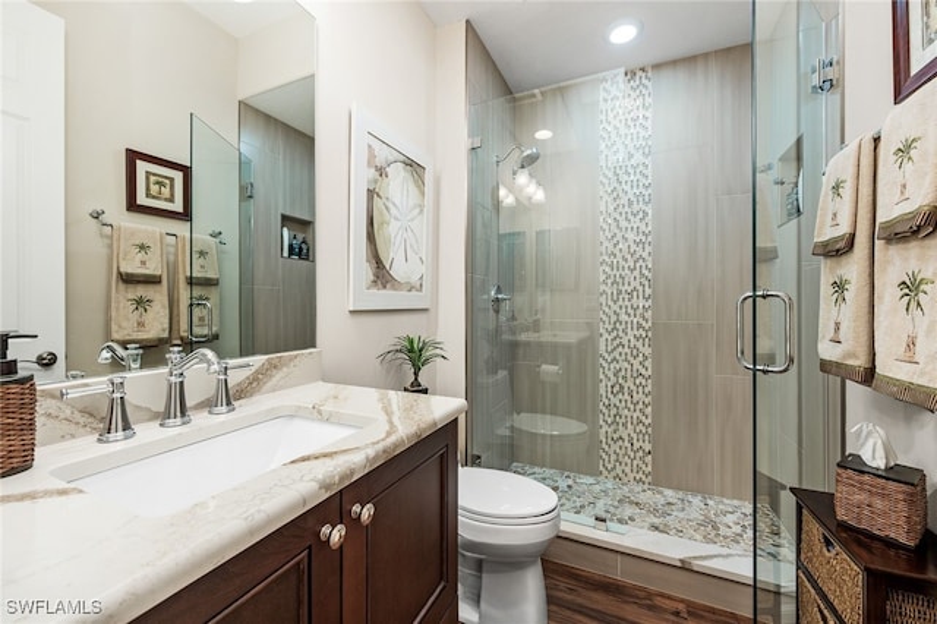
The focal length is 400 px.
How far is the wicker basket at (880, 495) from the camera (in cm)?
83.2
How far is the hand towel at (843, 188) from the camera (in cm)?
100.2
